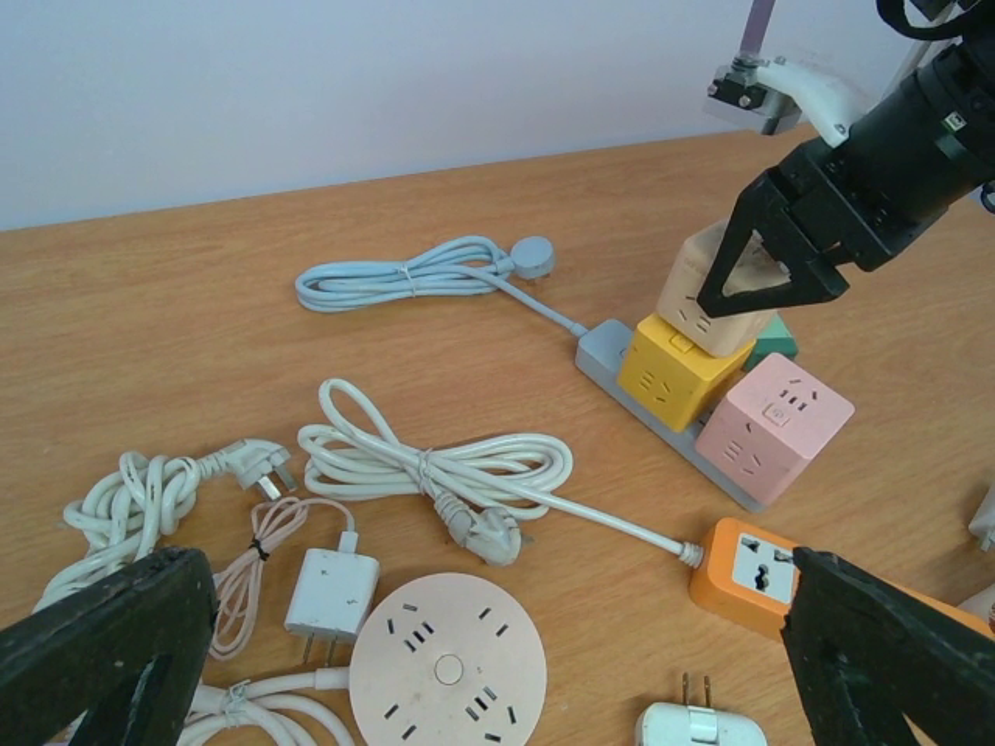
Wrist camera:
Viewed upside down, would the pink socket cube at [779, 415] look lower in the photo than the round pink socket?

yes

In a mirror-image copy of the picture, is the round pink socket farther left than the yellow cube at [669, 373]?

no

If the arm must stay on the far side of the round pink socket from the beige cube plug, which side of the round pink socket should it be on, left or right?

left

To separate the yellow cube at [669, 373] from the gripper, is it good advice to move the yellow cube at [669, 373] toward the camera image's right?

yes

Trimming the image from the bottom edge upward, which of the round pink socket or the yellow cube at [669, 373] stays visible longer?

the yellow cube

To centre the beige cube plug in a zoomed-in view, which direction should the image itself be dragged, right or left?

left

